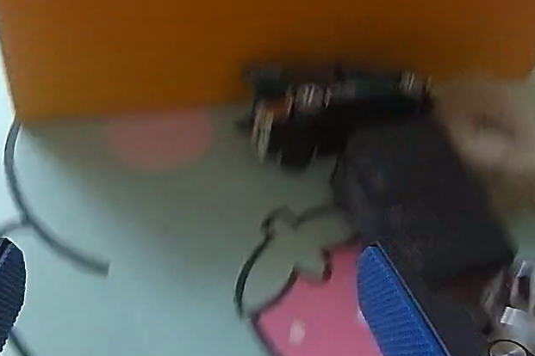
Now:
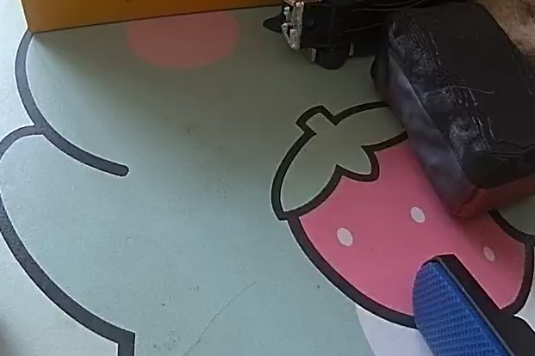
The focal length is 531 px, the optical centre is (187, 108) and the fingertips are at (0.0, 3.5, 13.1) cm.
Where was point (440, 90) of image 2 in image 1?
[390, 208]
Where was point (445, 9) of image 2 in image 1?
[401, 128]
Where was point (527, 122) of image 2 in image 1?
[465, 240]
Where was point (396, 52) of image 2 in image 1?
[354, 166]
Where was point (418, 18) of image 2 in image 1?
[375, 137]
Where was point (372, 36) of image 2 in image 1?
[335, 140]
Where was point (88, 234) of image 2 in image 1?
[73, 323]
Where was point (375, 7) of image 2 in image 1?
[337, 119]
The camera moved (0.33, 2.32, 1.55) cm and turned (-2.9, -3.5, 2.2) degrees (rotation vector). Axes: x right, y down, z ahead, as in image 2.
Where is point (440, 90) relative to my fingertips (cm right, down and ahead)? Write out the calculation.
In image 1: (390, 208)
Lens distortion: too large to triangulate
Depth: about 12.0 cm
Right of the camera: about 6.2 cm
Down from the camera: about -0.5 cm
From the fingertips = (right, down, depth) - fingertips = (6.2, -0.5, 12.0) - (0.0, 3.5, 13.1) = (6.2, -4.0, -1.1) cm
Is that point where the fingertips would close? no
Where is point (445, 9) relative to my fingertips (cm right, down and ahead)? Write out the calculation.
In image 1: (401, 128)
Lens distortion: too large to triangulate
Depth: about 13.9 cm
Right of the camera: about 7.5 cm
Down from the camera: about -2.9 cm
From the fingertips = (right, down, depth) - fingertips = (7.5, -2.9, 13.9) - (0.0, 3.5, 13.1) = (7.5, -6.4, 0.8) cm
Is that point where the fingertips would close? no
